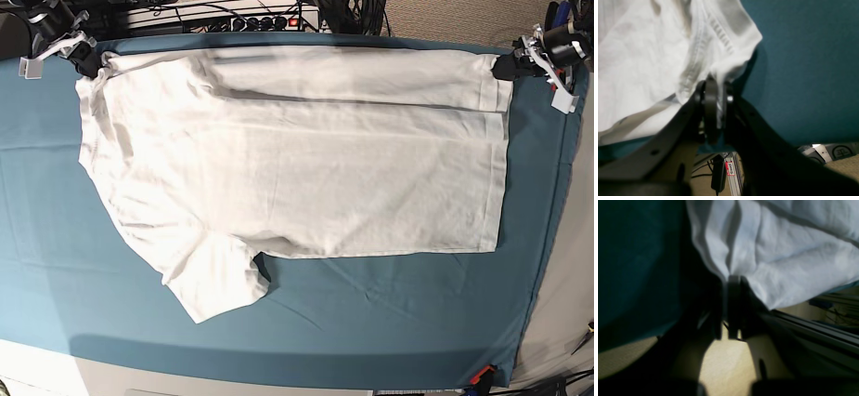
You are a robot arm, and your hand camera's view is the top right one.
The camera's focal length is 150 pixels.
Give me the range from the camera to pixel column 795, row 135. Use meters. Roughly is fine. Reply in plain English. Answer: Pixel column 795, row 135 appears at a camera distance of 0.12m.
Camera distance of pixel column 847, row 82? Use meters. Roughly is fine. Reply in plain English. Answer: The distance between the camera and pixel column 847, row 82 comes out to 0.11m.
Depth reading at pixel column 792, row 127? Use meters. Roughly is fine. Reply in plain English. Answer: From the lens, pixel column 792, row 127 is about 0.12m away.
What depth does the camera see pixel column 789, row 122 at? Use meters. Roughly is fine. Reply in plain English. Answer: The depth of pixel column 789, row 122 is 0.12m.
Estimate the distance from the camera to pixel column 795, row 124. Use meters. Roughly is fine. Reply in plain English. Answer: In camera coordinates, pixel column 795, row 124 has a depth of 0.12m.
Is pixel column 753, row 68 out past 0.097m from the camera? Write 1 for yes and 0 for no. Answer: 1
What's the depth to pixel column 804, row 41? Use meters. Roughly is fine. Reply in plain English. Answer: The camera sees pixel column 804, row 41 at a depth of 0.12m.
